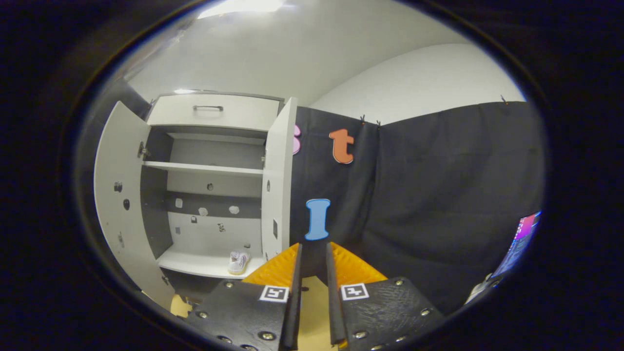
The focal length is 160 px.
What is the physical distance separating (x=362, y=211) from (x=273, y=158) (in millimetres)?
810

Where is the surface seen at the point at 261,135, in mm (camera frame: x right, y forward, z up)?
(-191, 540, 184)

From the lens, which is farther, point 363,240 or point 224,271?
point 363,240

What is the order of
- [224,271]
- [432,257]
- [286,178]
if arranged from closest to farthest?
[286,178] < [224,271] < [432,257]

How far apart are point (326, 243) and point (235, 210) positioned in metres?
0.56

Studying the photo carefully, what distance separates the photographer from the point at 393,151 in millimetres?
1035

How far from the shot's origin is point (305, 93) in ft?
9.25

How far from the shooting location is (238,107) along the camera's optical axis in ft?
1.53

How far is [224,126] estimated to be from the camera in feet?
1.45

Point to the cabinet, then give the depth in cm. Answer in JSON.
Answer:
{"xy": [209, 168], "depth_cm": 43.0}

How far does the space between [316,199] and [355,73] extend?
103.58 inches

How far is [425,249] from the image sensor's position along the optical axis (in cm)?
59.9

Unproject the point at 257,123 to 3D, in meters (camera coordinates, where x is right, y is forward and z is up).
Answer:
(-0.195, 0.491, 0.222)

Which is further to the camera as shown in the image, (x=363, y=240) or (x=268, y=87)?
(x=268, y=87)

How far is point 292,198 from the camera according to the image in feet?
2.80

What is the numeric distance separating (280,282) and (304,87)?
10.848 feet

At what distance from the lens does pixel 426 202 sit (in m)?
0.71

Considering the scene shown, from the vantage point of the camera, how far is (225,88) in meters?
2.26
